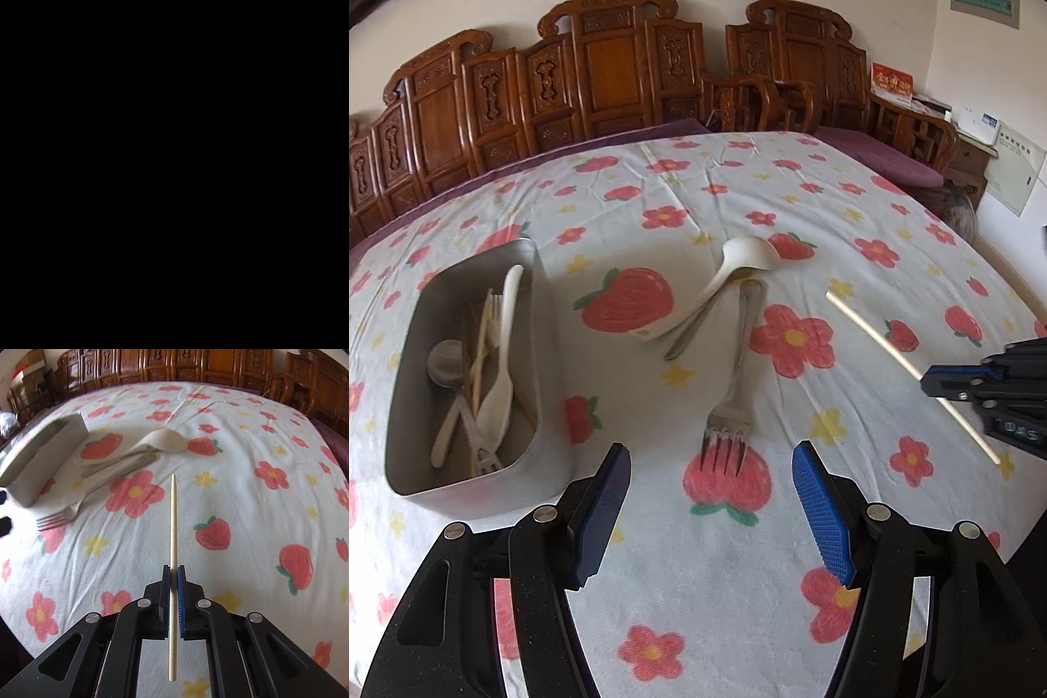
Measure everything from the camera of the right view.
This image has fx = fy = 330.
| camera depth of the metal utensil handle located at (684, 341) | 9.5 inches |
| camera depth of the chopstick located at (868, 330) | 9.6 inches |
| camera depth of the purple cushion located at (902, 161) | 34.4 inches |
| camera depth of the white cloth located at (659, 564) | 5.8 inches |
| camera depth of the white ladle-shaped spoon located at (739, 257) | 10.8 inches |
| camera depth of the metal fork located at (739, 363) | 9.0 inches |
